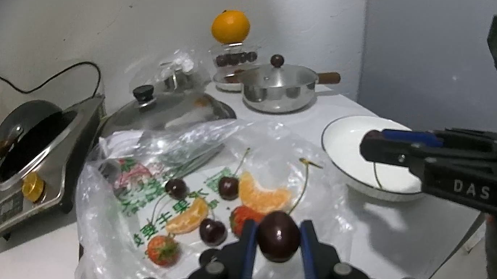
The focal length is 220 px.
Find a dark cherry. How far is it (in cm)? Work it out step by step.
Position in the image: (277, 232)
Edges: (265, 216), (291, 257)
Apparent span = sqrt((291 - 265)**2 + (257 - 216)**2) = 49 px
Physical span ~ 2.6 cm
Depth = focal length * physical span / apparent span = 220 * 2.6 / 49 = 11.7 cm
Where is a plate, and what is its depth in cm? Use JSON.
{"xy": [341, 137], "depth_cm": 33.8}
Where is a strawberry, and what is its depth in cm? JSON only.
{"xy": [162, 250], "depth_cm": 18.0}
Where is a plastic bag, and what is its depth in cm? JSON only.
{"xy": [130, 162], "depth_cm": 24.1}
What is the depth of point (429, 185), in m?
0.091
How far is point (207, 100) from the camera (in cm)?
39.5
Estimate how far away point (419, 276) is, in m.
0.175
